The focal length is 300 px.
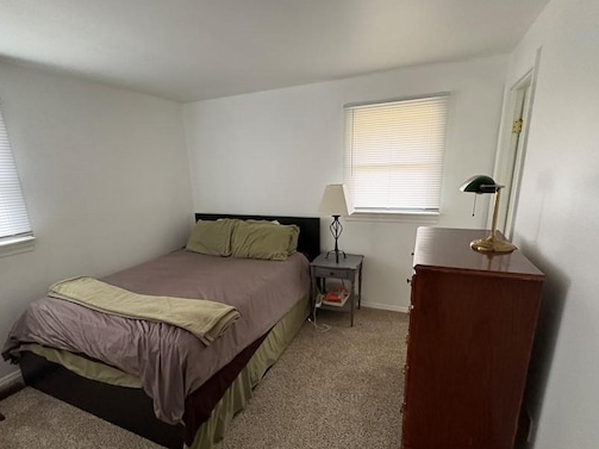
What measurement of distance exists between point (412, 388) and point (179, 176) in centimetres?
323

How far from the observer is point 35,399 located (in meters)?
1.90

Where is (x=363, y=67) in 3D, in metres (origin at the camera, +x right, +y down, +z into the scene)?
(0.52, -1.27, 2.54)

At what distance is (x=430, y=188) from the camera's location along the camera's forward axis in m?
2.75

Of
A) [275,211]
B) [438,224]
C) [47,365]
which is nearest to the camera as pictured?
[47,365]

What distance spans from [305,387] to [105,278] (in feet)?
6.04

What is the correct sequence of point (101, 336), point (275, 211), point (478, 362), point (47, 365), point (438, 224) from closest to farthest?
point (478, 362)
point (101, 336)
point (47, 365)
point (438, 224)
point (275, 211)

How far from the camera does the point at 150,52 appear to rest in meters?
2.06

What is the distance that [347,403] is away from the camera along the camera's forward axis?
5.99 feet

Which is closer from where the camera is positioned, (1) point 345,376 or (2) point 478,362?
(2) point 478,362

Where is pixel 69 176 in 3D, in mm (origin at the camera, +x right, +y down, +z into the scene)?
(-1932, -393, 2470)

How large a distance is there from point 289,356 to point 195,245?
1592mm

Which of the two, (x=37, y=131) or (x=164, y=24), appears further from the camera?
(x=37, y=131)

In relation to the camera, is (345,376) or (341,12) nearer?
(341,12)

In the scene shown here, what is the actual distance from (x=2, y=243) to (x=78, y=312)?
0.91 metres

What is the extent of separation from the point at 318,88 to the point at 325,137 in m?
0.45

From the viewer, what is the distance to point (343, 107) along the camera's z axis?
2879 mm

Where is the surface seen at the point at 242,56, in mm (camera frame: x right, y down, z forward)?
(-411, -1183, 2189)

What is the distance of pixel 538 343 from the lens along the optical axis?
129 cm

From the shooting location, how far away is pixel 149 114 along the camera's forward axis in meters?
3.16

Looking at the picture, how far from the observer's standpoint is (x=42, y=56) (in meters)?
2.04

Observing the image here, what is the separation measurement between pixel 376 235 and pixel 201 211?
7.13 ft

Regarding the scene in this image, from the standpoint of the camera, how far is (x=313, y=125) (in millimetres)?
3009
